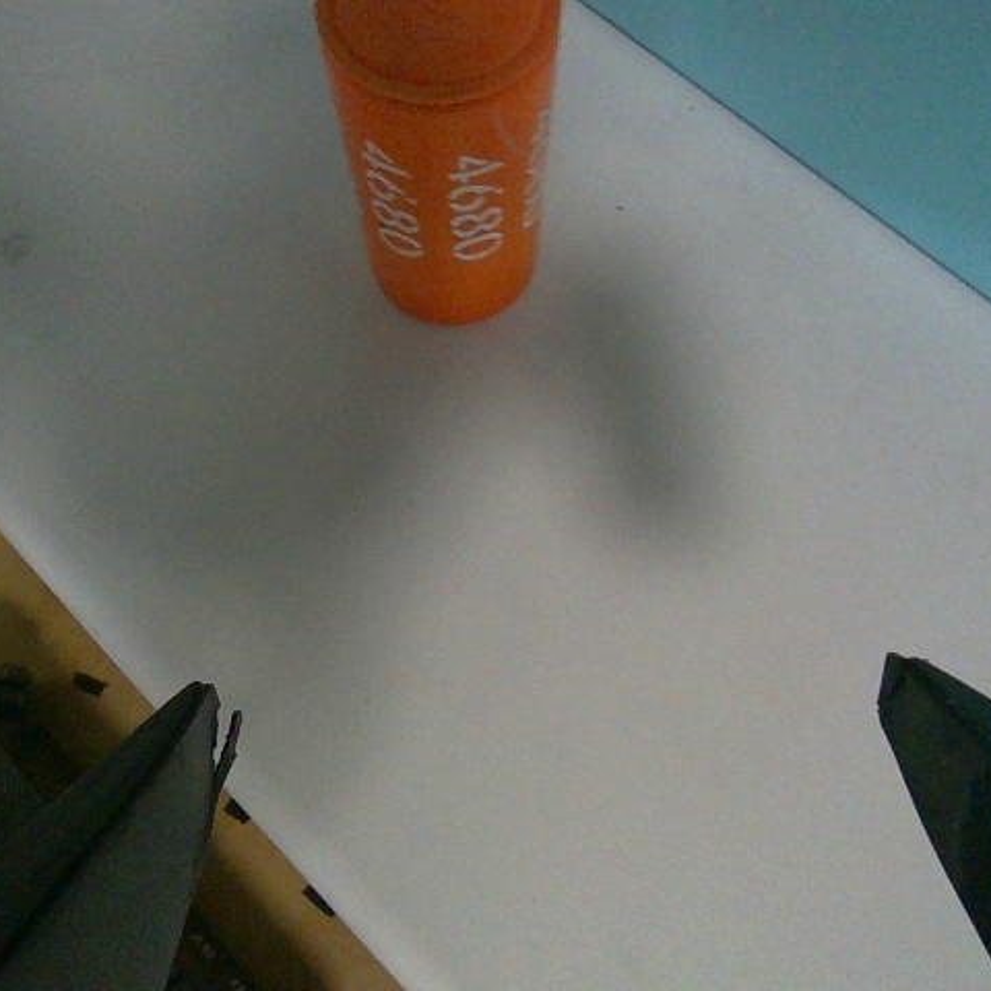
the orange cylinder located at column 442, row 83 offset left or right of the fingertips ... left: 10 millimeters
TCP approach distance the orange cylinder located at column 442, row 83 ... 94 millimeters
